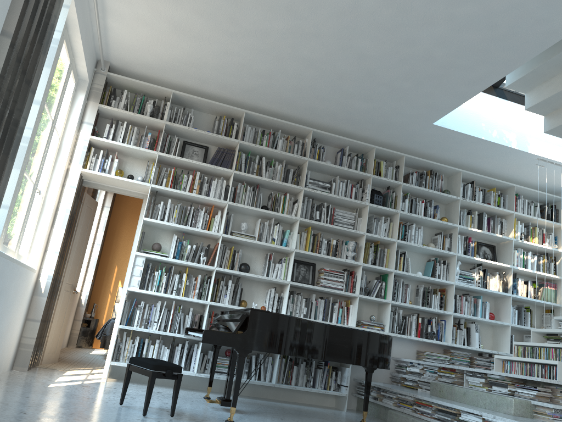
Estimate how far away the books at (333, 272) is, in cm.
576.9
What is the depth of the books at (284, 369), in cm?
537.8
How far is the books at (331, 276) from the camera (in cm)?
575.6
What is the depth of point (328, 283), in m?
5.74
